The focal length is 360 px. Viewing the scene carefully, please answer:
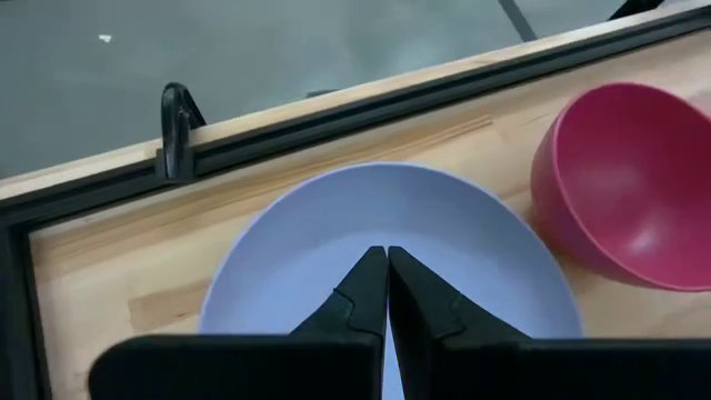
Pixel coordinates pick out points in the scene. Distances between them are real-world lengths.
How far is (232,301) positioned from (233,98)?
48.73 inches

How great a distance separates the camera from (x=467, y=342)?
0.180ft

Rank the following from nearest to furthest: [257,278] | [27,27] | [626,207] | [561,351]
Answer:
[561,351] < [257,278] < [626,207] < [27,27]

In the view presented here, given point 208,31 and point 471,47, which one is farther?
point 471,47

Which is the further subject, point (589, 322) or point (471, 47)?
point (471, 47)

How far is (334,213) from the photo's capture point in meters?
0.267

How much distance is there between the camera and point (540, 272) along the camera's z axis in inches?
10.20

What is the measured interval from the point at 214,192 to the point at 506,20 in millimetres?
1773

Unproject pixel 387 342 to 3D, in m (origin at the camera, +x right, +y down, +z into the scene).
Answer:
(0.021, 0.098, 0.253)

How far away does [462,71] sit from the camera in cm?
32.4

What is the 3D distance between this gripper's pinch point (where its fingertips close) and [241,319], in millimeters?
163

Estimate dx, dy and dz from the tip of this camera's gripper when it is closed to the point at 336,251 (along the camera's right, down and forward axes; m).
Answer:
(-0.026, 0.017, 0.160)

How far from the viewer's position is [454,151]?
0.315 metres

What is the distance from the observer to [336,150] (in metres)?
0.300

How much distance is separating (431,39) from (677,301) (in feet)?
4.806

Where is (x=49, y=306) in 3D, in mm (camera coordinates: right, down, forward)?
(-204, 68, 235)

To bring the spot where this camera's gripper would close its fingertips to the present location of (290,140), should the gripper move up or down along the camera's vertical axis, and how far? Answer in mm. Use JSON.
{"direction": "up", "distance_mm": 69}

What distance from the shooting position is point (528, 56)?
34.2 cm

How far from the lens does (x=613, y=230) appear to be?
0.964ft

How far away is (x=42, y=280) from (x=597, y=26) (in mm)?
551

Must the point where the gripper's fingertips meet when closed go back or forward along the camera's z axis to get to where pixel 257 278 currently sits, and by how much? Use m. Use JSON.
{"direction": "forward", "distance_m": 0.135}

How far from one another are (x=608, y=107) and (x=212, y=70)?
1.371 m

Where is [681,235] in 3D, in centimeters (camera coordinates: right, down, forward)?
(24.7, 2.4, 27.1)

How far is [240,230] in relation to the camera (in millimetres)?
268

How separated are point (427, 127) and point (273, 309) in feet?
0.650

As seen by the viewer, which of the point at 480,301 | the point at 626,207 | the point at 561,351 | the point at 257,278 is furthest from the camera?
the point at 626,207

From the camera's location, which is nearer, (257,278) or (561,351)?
(561,351)
